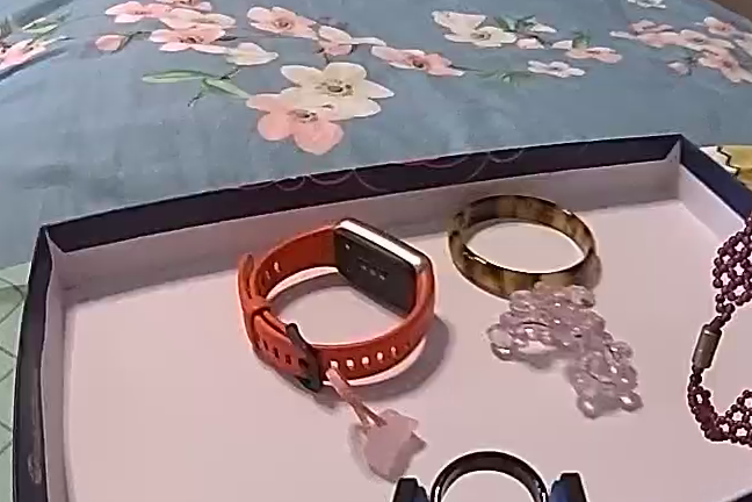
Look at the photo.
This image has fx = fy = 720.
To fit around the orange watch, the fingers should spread 0.066 m.
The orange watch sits 0.255 m from the camera.
